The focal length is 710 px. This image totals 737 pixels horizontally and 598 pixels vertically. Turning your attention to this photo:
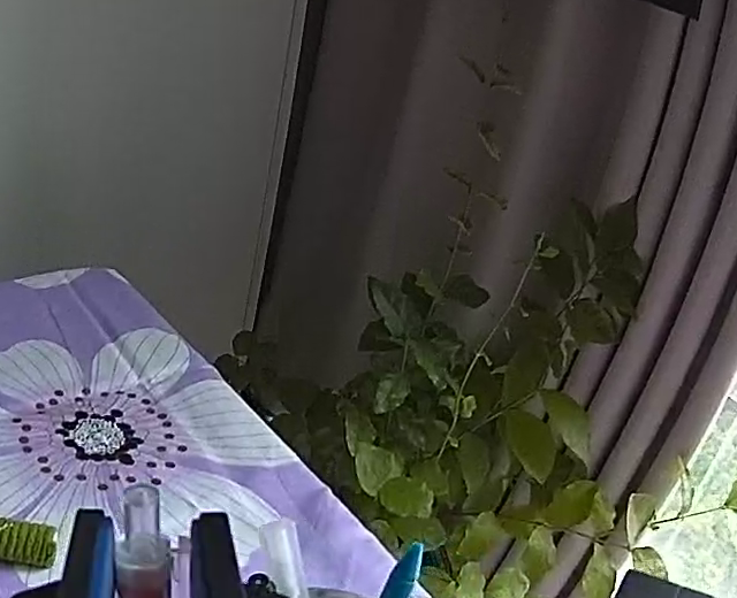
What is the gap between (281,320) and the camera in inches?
44.11

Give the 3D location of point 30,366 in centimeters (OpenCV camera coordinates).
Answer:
(-23.2, 4.6, 44.8)

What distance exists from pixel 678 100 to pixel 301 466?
1.710 ft

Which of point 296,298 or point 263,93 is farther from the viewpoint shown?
point 296,298

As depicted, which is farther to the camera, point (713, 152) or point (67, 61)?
point (67, 61)

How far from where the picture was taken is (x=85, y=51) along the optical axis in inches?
27.26

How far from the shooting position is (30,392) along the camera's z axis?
0.423m

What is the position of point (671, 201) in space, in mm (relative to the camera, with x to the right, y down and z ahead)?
(322, -102, 686)

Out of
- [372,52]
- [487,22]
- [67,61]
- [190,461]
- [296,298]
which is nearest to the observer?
[190,461]

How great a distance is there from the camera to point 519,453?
696 millimetres

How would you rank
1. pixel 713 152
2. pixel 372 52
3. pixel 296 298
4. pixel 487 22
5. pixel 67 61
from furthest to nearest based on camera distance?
pixel 296 298 → pixel 372 52 → pixel 487 22 → pixel 67 61 → pixel 713 152

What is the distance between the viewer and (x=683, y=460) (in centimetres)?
70.8

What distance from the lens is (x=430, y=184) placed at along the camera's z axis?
0.879m

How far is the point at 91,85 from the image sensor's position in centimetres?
71.7

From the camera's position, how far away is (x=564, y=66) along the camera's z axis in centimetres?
71.8

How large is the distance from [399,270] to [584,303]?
0.928 ft

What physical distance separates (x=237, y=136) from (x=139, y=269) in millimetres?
220

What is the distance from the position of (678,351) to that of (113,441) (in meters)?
0.570

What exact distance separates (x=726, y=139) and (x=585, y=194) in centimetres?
18.0

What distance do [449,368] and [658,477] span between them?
296 millimetres

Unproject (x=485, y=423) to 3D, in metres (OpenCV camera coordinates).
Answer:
(0.129, 0.129, 0.748)

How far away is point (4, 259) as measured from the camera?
2.413 ft
